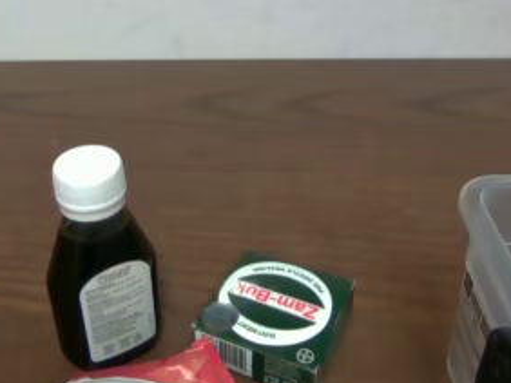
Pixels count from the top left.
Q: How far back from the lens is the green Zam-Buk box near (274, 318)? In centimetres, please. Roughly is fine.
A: Estimated at 28 centimetres.
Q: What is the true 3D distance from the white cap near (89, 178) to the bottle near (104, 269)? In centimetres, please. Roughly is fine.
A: Estimated: 4 centimetres.
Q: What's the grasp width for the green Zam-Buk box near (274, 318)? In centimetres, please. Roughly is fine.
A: Close to 6 centimetres.
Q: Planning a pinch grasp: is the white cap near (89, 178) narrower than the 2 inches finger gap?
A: yes
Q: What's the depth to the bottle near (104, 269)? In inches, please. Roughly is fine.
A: It's about 10 inches away.
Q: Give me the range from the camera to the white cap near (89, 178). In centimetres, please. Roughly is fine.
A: I'd say 24 centimetres.
